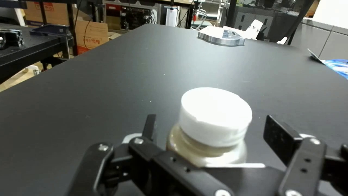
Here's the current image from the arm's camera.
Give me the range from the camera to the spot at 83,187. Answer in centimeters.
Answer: About 8.0 centimeters.
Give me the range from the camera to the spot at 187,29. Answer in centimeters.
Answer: About 93.3 centimeters.
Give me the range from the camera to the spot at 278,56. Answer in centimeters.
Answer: About 69.8 centimeters.
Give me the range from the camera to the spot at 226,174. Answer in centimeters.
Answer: About 9.1 centimeters.
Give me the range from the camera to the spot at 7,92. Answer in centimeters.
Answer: About 29.2 centimeters.
